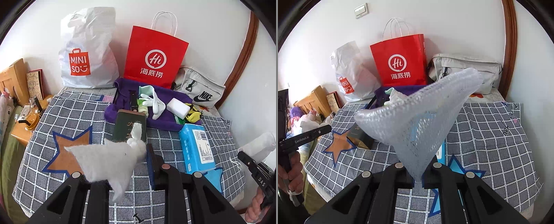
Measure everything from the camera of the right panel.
Please tell me the depth of point <377, 83> as seen from the camera. Give it in millimeters. -> about 529 millimeters
Estimate the camera's range to point <403, 39>. Give it in millimeters. -> about 350 millimeters
Am I right that point <475, 40> is closer to the camera than point <485, 180>, or not? -> no
How far is point <387, 62> from where the picture was taken in millimeters? -> about 431 millimeters
How far away does point <395, 40> sit from the point where this was shot in millimeters? -> about 352 millimeters
the camera and point <443, 35> more than 300 millimeters apart? -> yes
